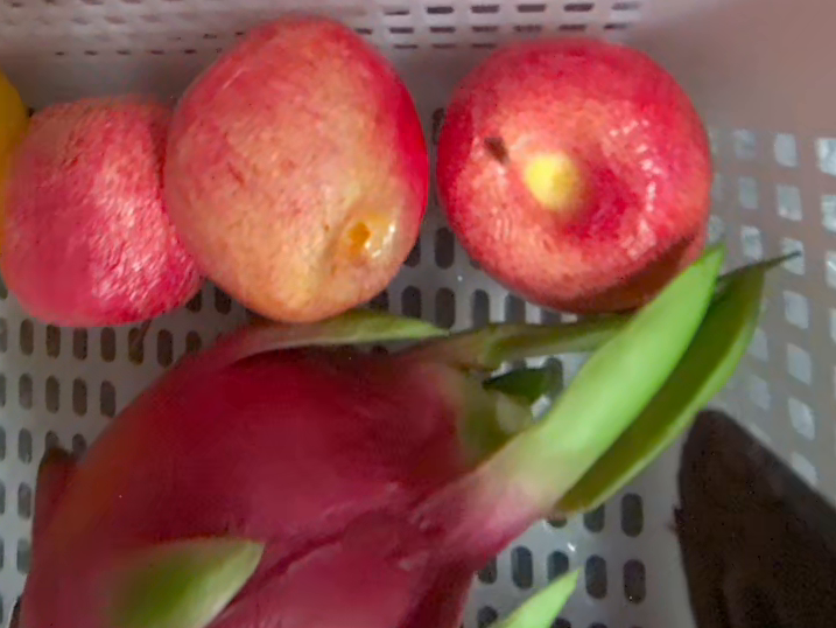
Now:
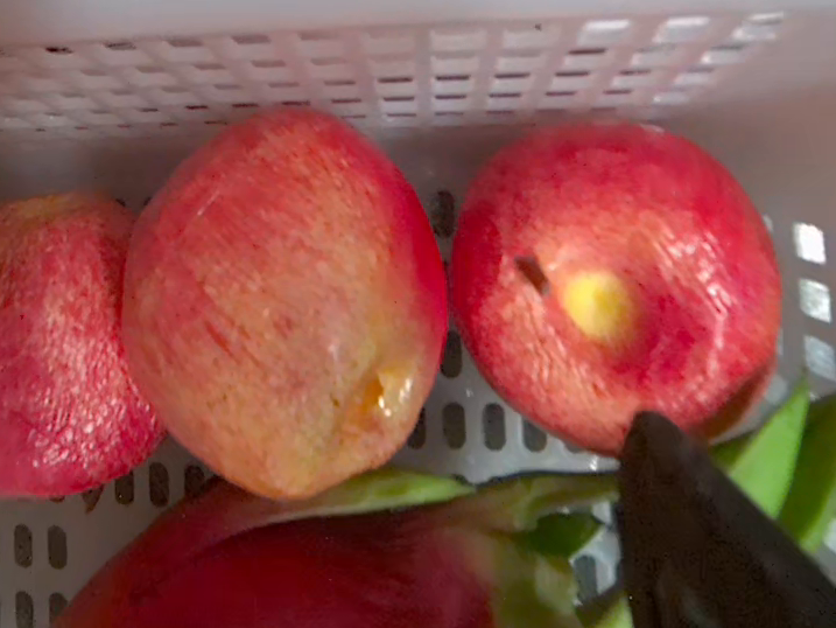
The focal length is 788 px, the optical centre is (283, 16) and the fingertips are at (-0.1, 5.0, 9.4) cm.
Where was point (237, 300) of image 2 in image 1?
[252, 147]
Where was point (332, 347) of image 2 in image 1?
[325, 185]
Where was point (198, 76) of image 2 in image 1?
out of view
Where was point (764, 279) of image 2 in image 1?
[691, 160]
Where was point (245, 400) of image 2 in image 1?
[256, 224]
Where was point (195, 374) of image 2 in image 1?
[218, 204]
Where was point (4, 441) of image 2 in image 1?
[69, 272]
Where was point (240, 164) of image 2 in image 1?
[260, 49]
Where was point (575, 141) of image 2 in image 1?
[542, 48]
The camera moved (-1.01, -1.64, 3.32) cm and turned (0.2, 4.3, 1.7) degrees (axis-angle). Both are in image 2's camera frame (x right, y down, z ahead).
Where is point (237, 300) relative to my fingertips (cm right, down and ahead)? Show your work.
Same point in image 1: (252, 147)
Lens distortion: small
Without the rotation = (252, 147) rotated by (-0.2, -4.3, -1.7) degrees = (196, 152)
Parallax in y = 152 - 300 = -148 px
Pixels from centre = 152 - 16 = 136 px
Depth = (focal length · move down - pixels from centre · move ahead) / parallax = (788 · (-1.64) - 136 · 3.32) / (-148) = (-1292.32 - 451.52) / (-148) = -1743.84 / (-148) = 11.8 cm
Right of the camera ≈ -0.7 cm
Down from the camera ≈ 4.0 cm
From the fingertips = (right, down, depth) - fingertips = (-0.7, 4.0, 11.8) - (-0.1, 5.0, 9.4) = (-0.6, -1.0, 2.4) cm
Would the fingertips close on that exact spot? no
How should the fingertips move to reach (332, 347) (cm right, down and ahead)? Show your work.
Same point in image 1: (325, 185)
Lens distortion: small
Without the rotation = (325, 185) rotated by (-0.2, -4.3, -1.7) degrees = (271, 187)
Parallax in y = 187 - 347 = -160 px
Pixels from centre = 187 - 16 = 171 px
Depth = (focal length · move down - pixels from centre · move ahead) / parallax = (788 · (-1.64) - 171 · 3.32) / (-160) = (-1292.32 - 567.72) / (-160) = -1860.04 / (-160) = 11.6 cm
Right of the camera ≈ 0.7 cm
Down from the camera ≈ 4.6 cm
From the fingertips = (right, down, depth) - fingertips = (0.7, 4.6, 11.6) - (-0.1, 5.0, 9.4) = (0.8, -0.4, 2.2) cm
Would the fingertips close on that exact spot? no
